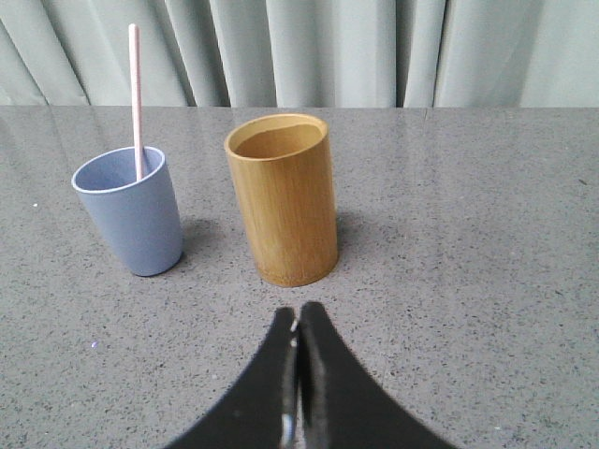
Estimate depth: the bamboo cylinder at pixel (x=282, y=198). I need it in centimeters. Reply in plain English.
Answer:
The estimated depth of the bamboo cylinder at pixel (x=282, y=198) from the camera is 34.4 centimeters.
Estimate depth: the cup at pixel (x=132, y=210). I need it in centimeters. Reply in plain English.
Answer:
The estimated depth of the cup at pixel (x=132, y=210) from the camera is 38.0 centimeters.
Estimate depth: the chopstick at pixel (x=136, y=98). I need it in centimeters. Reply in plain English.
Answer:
The estimated depth of the chopstick at pixel (x=136, y=98) from the camera is 40.7 centimeters.
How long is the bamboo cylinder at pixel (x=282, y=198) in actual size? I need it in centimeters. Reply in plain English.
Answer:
Based on the photo, the length of the bamboo cylinder at pixel (x=282, y=198) is estimated at 14.8 centimeters.
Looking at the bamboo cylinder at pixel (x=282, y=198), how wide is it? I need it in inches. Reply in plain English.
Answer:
The span of the bamboo cylinder at pixel (x=282, y=198) from edge to edge is 3.0 inches.
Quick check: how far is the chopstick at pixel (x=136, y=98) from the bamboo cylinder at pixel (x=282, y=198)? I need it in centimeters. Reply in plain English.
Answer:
The distance separating the chopstick at pixel (x=136, y=98) and the bamboo cylinder at pixel (x=282, y=198) is roughly 17.0 centimeters.
